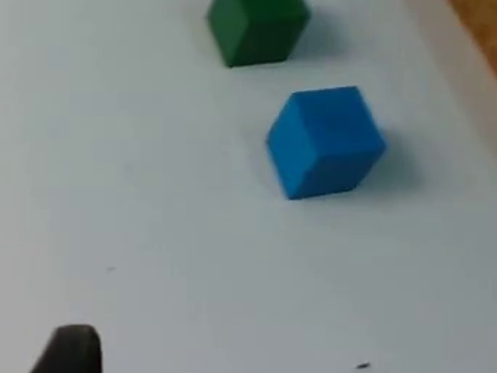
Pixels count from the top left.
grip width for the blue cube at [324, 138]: 6.8 centimetres
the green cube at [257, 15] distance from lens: 60.0 centimetres
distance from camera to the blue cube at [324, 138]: 54.6 centimetres
